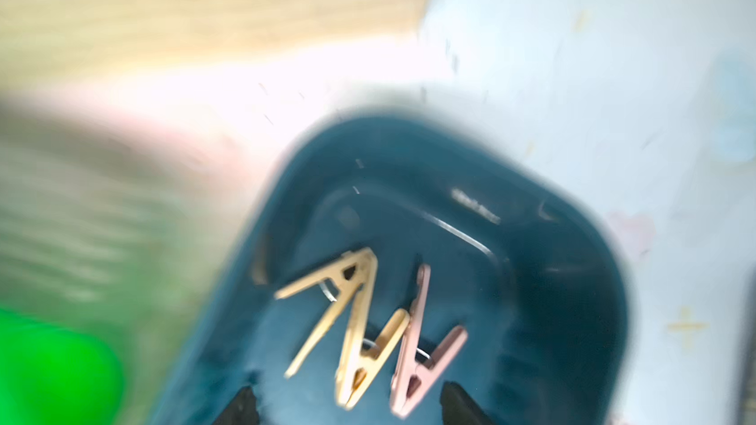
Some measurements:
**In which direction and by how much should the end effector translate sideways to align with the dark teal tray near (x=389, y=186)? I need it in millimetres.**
right: 28 mm

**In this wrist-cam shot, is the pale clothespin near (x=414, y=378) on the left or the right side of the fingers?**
right

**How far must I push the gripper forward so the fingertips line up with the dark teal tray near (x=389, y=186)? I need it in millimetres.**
116 mm

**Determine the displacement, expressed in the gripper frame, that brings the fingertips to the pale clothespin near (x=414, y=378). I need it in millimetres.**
right: 41 mm, then down: 66 mm, then forward: 59 mm

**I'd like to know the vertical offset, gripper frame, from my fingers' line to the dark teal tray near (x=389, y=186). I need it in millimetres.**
up: 24 mm

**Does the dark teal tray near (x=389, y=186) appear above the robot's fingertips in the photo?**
yes

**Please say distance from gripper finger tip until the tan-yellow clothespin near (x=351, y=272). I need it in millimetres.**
91 mm

